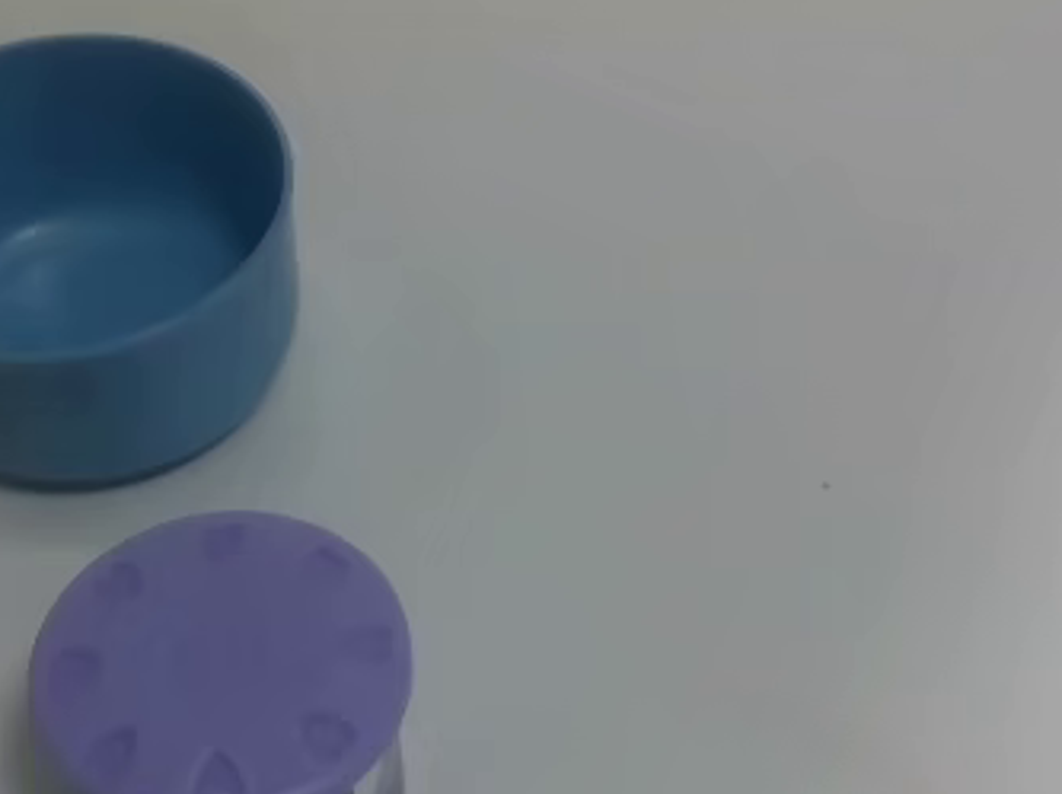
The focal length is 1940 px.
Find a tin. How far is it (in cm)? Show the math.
Position in the image: (224, 709)
Endpoints: (30, 715), (403, 715)
Size in the image = 403 - 30 = 373 px
Physical size ≈ 7.4 cm
Distance = focal length × physical size / size in the image = 1940 × 7.4 / 373 = 38.5 cm
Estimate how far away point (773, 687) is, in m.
0.453
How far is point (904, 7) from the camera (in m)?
0.618
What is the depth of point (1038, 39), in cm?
60.6
